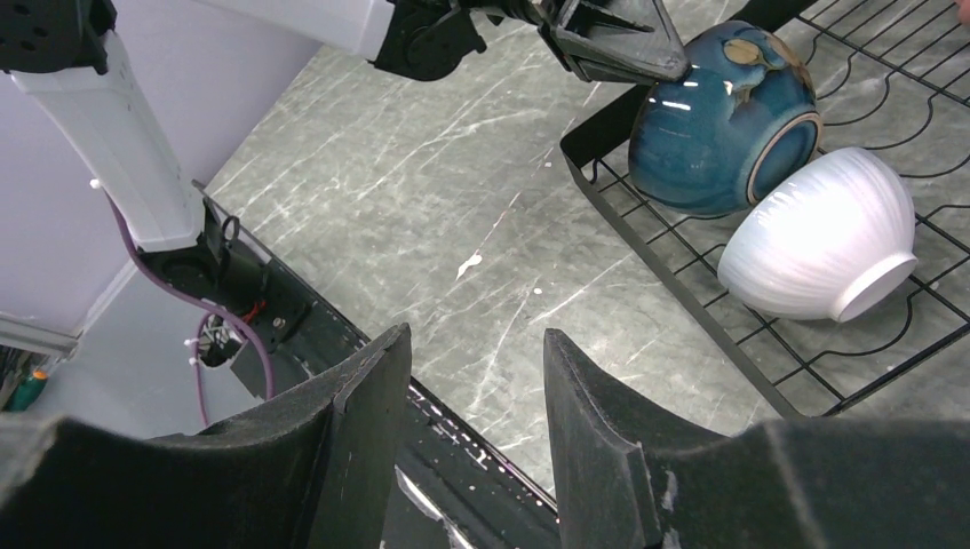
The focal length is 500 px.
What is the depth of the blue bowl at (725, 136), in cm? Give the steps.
Real size ≈ 9.0 cm
Edge pixels: (669, 82), (787, 176)
Size in the image = √((787 - 669)² + (176 - 82)²) = 151 px
Distance = focal length · real size / size in the image = 500 · 9.0 / 151 = 29.8 cm
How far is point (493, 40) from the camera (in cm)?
63.7
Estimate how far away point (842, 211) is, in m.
0.270
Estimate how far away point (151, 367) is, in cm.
63.9
